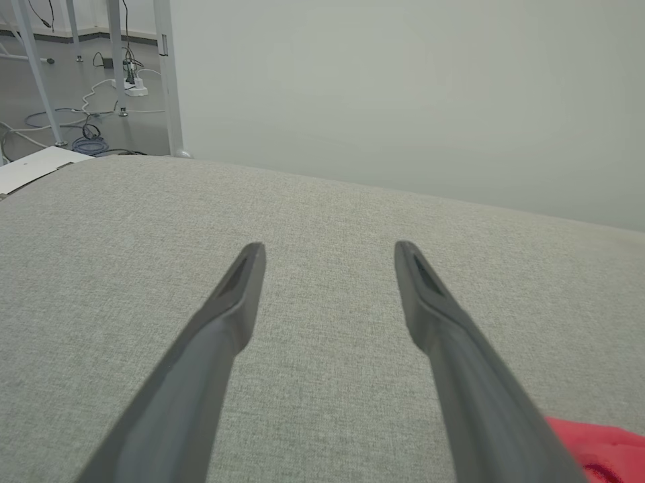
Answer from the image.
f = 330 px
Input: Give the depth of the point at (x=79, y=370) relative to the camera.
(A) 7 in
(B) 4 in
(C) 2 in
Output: A
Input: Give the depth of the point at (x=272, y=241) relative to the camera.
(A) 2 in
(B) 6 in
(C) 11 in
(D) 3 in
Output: C
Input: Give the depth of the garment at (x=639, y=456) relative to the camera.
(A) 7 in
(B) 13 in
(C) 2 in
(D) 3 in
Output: A
